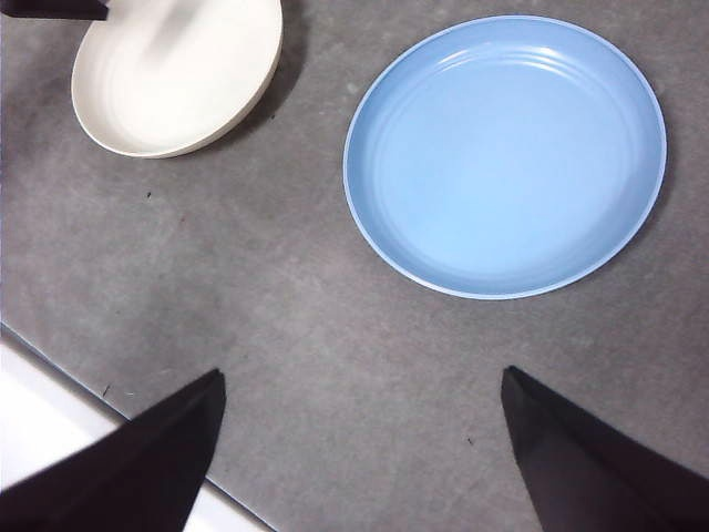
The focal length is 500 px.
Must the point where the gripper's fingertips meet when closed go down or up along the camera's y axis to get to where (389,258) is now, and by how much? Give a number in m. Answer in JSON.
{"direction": "up", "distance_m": 0.033}

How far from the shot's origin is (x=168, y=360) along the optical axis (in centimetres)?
36.8

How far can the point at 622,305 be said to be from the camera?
11.82 inches

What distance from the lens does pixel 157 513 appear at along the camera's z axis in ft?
0.298

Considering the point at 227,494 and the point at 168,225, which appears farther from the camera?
the point at 168,225

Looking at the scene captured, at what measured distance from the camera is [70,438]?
37.0 centimetres

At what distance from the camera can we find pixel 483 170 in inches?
13.45

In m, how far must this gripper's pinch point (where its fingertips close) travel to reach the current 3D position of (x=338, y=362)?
0.216

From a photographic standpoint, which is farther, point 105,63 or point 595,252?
point 105,63

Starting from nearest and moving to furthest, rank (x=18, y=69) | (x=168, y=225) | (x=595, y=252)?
(x=595, y=252)
(x=168, y=225)
(x=18, y=69)

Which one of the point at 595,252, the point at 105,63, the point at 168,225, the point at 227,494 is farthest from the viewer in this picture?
the point at 105,63

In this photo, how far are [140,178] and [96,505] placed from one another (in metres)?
0.396

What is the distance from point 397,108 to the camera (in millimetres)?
367

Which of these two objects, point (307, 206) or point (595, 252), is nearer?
point (595, 252)

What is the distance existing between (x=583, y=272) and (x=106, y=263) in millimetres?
355

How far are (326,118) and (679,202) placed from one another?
0.250m

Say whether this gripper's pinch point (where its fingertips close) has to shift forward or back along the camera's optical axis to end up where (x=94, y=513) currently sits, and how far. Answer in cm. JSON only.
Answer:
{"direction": "back", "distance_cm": 5.0}

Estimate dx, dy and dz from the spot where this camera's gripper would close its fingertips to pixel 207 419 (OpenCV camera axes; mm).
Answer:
(-35, 4, -13)

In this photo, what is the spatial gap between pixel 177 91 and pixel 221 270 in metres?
0.172

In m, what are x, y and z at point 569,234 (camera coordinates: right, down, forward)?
(0.129, -0.019, 0.313)

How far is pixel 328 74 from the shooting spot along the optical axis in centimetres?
40.3

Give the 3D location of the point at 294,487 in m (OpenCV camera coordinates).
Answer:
(-0.044, 0.142, 0.320)

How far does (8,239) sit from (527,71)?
453 millimetres

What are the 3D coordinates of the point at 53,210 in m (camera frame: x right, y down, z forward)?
(-0.271, -0.048, 0.439)

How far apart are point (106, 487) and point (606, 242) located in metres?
0.291

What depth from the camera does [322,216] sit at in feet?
1.209

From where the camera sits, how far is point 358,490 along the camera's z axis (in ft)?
1.015
